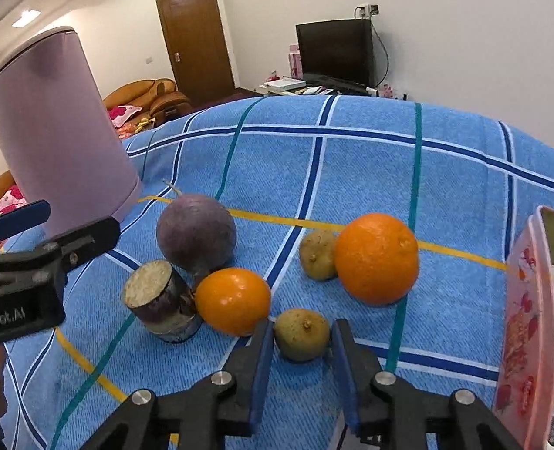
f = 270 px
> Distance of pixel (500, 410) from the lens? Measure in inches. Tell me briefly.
It's 2.6 inches away.
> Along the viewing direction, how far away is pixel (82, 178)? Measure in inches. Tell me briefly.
It's about 8.3 inches away.
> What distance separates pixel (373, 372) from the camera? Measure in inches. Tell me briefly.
The depth is 3.0 inches.
